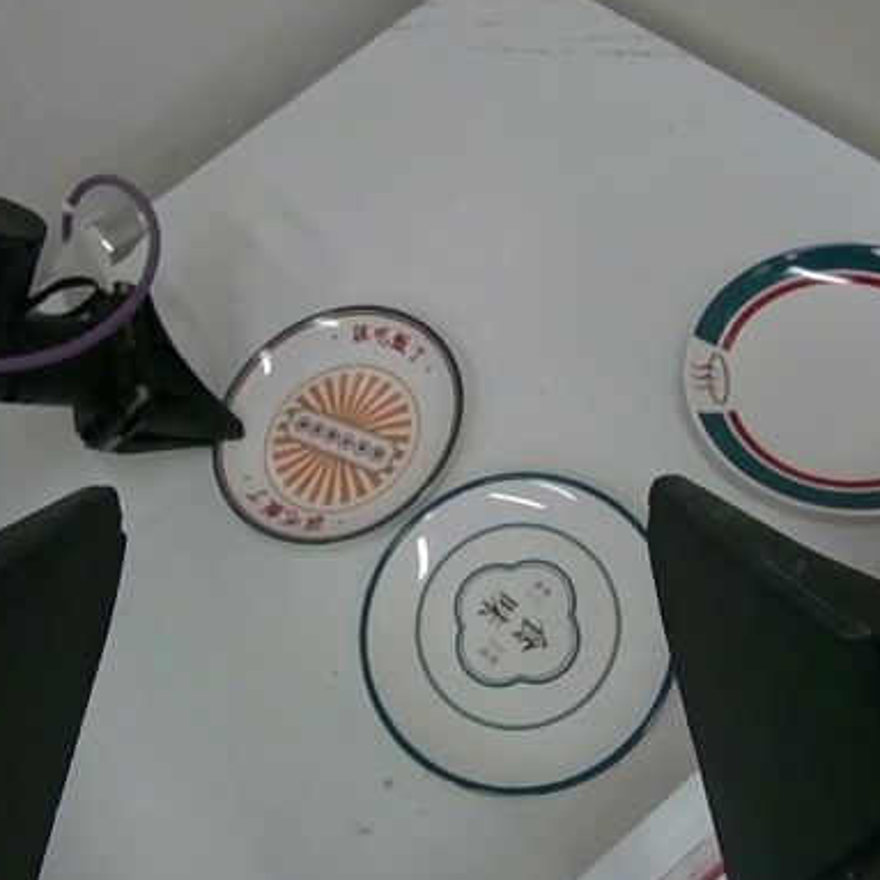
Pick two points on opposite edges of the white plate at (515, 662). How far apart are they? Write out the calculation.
Physical size ≈ 18.0 cm
Edges: (478, 480), (543, 791)
Size in the image = √((543 - 478)² + (791 - 480)²) = 318 px
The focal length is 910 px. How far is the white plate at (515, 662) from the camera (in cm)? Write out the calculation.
Distance from the camera = focal length × physical size / size in the image = 910 × 18.0 / 318 = 51.5 cm
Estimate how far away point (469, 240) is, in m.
0.669
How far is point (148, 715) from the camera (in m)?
0.558
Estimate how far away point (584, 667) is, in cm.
49.0
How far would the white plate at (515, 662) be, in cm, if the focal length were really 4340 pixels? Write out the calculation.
Distance from the camera = focal length × physical size / size in the image = 4340 × 18.0 / 318 = 245.7 cm
